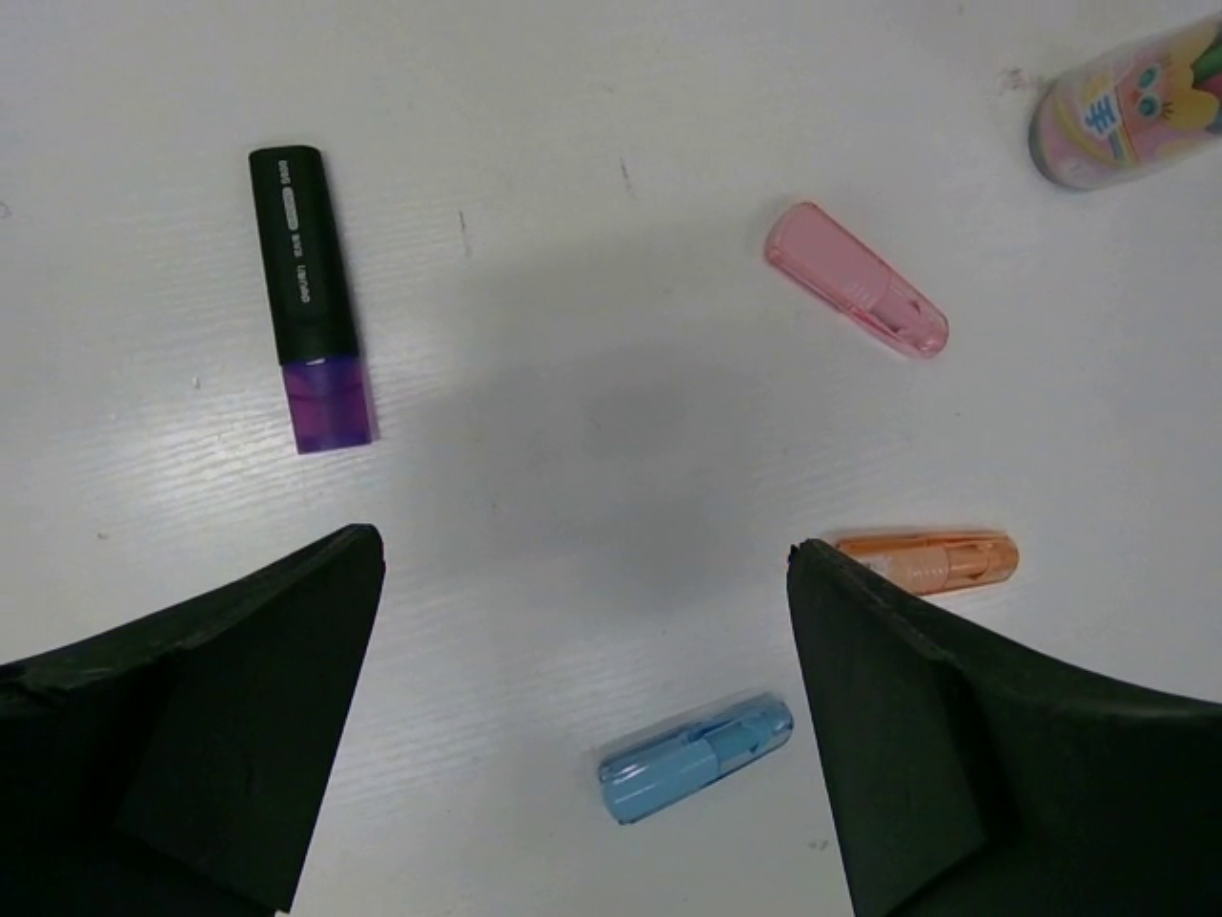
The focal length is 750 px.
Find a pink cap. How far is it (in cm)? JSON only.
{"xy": [856, 279], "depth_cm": 29.2}
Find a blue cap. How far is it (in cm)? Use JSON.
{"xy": [695, 759], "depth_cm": 30.5}
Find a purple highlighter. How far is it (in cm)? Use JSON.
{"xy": [312, 297], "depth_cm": 25.6}
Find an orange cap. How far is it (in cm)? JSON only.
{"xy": [927, 560], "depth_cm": 31.1}
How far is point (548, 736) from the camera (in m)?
0.31
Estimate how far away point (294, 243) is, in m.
0.25
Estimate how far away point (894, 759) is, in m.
0.09
